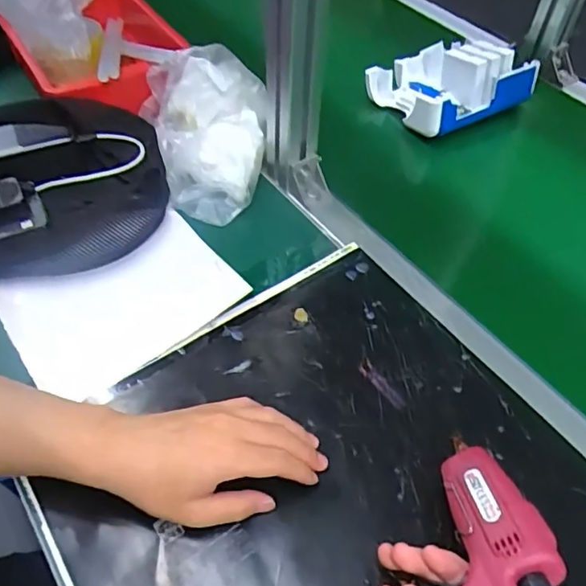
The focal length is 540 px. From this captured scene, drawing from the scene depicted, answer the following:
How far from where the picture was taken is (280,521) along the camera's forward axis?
0.39 m

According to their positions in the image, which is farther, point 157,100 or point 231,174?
point 157,100

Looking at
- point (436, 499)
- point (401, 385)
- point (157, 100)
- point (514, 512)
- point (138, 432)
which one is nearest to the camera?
point (514, 512)

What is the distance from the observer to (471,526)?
331 mm

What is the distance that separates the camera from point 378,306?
511 millimetres

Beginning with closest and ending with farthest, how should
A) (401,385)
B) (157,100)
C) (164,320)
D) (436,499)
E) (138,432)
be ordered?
(138,432) → (436,499) → (401,385) → (164,320) → (157,100)

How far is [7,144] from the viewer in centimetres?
58.7

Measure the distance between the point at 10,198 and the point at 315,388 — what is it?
1.148 ft

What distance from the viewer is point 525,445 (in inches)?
16.78

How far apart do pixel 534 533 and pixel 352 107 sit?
22.41 inches

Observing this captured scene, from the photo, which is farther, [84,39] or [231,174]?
[84,39]

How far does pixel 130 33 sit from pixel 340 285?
50.7 cm

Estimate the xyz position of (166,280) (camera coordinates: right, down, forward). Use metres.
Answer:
(-0.128, -0.013, 0.549)

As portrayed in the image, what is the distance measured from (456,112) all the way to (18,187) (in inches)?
19.36

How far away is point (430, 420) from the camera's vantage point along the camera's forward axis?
446 mm

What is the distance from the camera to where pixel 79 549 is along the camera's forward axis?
0.38m

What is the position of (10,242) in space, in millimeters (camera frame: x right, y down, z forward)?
(-273, -49, 524)

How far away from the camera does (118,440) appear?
35.8cm

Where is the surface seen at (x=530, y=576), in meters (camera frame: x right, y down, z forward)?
(0.130, 0.155, 0.296)

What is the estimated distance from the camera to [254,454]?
1.202 ft

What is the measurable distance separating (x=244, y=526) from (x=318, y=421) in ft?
0.32

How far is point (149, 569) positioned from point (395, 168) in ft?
1.68

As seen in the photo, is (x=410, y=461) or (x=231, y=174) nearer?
(x=410, y=461)
